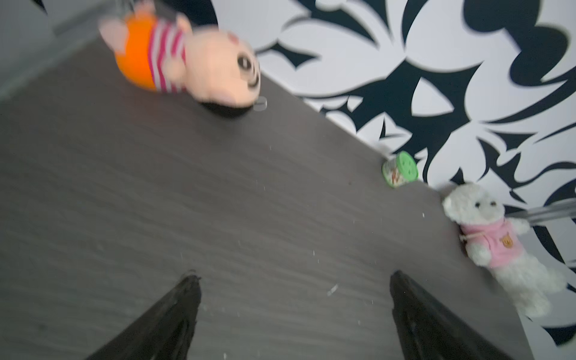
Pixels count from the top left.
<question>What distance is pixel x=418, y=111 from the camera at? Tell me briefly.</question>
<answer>The depth of pixel x=418, y=111 is 46.9 centimetres.</answer>
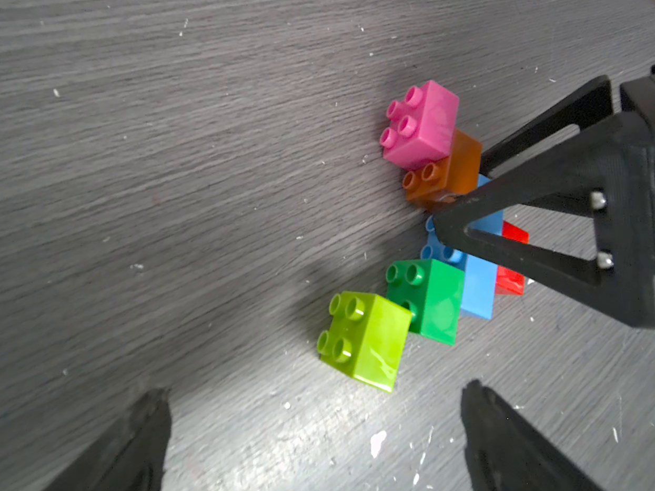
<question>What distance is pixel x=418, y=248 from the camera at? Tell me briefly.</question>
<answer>The depth of pixel x=418, y=248 is 19.4 centimetres.</answer>
